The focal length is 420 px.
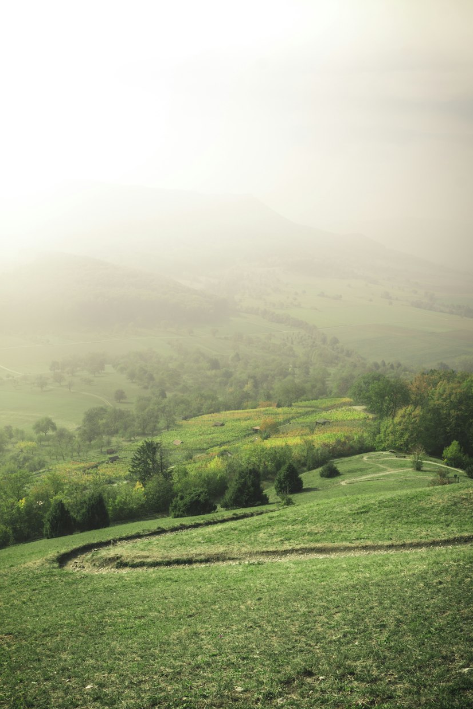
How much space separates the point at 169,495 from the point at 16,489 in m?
23.9

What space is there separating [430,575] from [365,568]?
10.4ft

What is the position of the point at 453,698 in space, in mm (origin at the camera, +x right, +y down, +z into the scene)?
(4168, 6660, 7601)

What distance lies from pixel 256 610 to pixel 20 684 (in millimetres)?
7336

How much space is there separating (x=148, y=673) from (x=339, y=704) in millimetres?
4941

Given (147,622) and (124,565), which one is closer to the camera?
(147,622)

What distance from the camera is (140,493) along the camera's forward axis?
48.5 meters

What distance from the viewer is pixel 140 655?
11.2 metres

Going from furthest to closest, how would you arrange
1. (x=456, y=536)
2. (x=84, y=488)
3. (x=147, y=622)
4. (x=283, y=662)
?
(x=84, y=488) → (x=456, y=536) → (x=147, y=622) → (x=283, y=662)

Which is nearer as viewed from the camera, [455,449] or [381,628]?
[381,628]

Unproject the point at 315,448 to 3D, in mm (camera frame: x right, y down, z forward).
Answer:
(13522, 16792, 71396)

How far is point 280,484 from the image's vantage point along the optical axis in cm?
4646

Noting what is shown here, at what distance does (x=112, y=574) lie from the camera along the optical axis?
2235 centimetres

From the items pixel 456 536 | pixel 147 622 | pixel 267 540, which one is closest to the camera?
pixel 147 622

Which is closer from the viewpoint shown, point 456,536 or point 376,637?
point 376,637

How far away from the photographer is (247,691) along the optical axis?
887 centimetres

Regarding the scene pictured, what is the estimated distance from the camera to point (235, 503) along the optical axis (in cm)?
4068

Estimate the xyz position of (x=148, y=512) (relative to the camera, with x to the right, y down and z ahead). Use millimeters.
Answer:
(-10144, 18652, 47045)

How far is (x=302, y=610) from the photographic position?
524 inches

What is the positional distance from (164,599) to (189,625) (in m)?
3.67

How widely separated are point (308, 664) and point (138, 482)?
165 feet

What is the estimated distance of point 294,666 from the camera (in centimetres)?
968

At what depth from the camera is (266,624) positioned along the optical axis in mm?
12549
